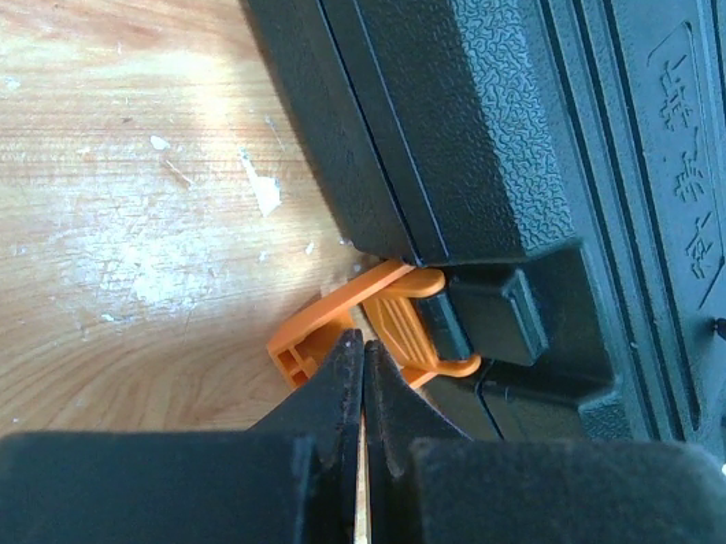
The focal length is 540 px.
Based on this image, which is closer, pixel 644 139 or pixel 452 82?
pixel 452 82

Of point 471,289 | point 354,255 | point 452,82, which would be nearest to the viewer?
point 452,82

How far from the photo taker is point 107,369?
11.5 cm

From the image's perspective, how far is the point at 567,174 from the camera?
113 millimetres

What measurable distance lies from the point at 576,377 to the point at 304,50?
0.102 metres

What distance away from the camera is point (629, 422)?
136mm

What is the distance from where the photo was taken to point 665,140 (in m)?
0.140

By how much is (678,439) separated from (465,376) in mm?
71

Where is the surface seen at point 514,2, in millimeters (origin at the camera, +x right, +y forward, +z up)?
(29, 101, 51)

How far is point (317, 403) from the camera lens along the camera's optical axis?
0.094 meters

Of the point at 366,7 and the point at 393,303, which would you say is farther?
the point at 393,303

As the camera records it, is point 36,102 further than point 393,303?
No

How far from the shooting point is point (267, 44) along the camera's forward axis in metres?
0.130

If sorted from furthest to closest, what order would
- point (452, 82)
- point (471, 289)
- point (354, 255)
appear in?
point (354, 255), point (471, 289), point (452, 82)

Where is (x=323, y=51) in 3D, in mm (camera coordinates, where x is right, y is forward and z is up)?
(-9, 119, 49)

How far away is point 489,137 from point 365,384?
54mm

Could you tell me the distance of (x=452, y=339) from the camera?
140 mm

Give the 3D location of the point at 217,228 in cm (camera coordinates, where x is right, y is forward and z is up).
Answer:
(-3.5, 13.0, 1.1)

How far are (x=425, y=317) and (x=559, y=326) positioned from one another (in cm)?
3.3

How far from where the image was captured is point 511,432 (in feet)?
0.490

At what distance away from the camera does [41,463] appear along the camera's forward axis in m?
0.032

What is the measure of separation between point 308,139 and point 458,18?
0.171 feet

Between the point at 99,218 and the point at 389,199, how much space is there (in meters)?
0.064
